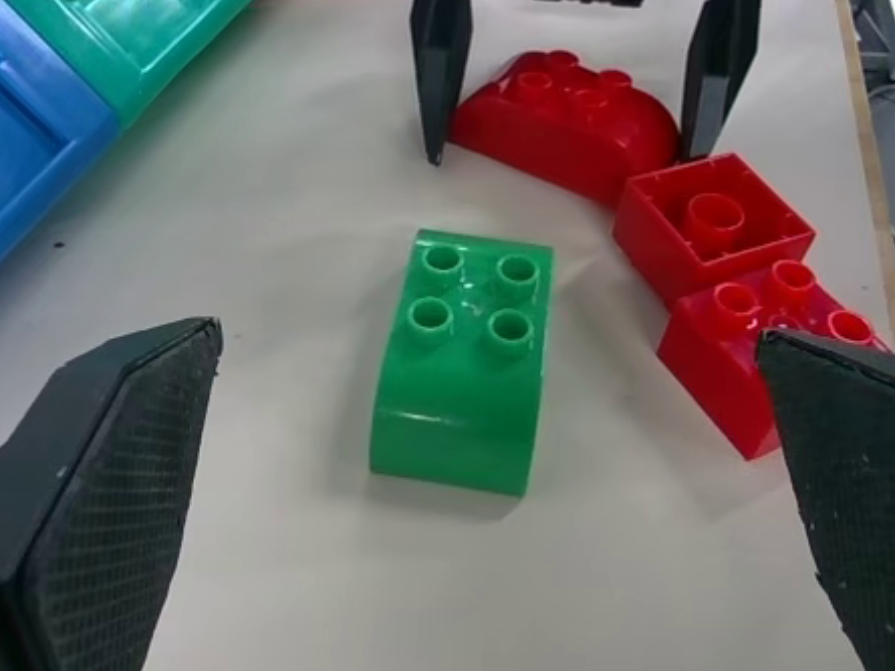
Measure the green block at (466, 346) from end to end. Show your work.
True size: about 5.6 cm
Opposite edges: (445, 482), (483, 239)
Size in the image = sqrt((483 - 445)^2 + (482 - 239)^2) = 246 px
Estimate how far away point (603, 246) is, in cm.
21.2
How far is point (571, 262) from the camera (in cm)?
20.8
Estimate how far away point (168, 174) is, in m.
0.225
